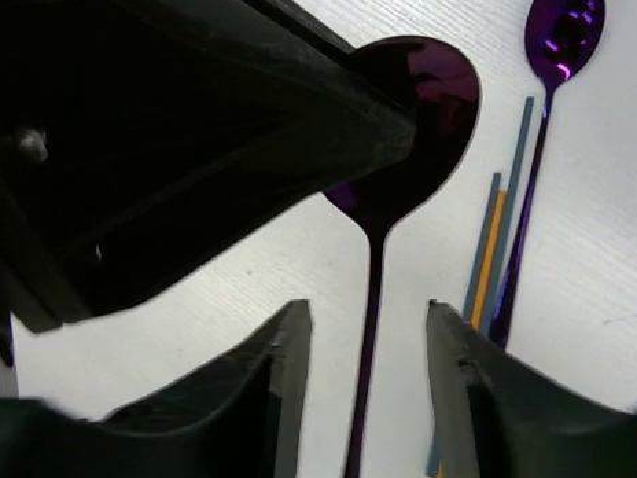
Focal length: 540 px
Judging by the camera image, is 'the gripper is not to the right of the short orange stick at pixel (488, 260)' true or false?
true
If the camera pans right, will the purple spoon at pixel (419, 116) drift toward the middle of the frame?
yes
